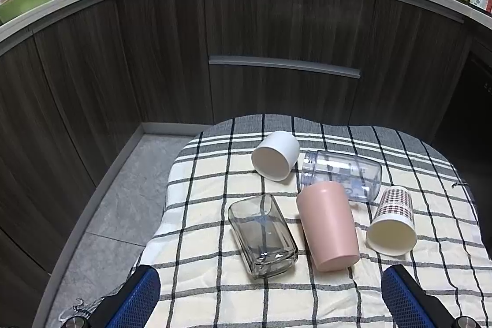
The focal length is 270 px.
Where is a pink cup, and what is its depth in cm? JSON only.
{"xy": [329, 226], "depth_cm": 33.7}
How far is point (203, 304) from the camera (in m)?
0.315
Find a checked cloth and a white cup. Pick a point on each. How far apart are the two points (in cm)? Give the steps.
Checked cloth: pixel (296, 314), depth ≈ 31.3 cm
White cup: pixel (275, 156), depth ≈ 42.7 cm
Difference in the image plane ≈ 21.2 cm
Depth difference = 42.7 - 31.3 = 11.4 cm
Straight-line distance = √(difference in the image plane² + depth difference²) = √(21.2² + 11.4²) = 24.1 cm
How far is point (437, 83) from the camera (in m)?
0.903
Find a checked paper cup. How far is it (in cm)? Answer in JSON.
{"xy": [392, 222], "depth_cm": 34.0}
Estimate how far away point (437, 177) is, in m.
0.492
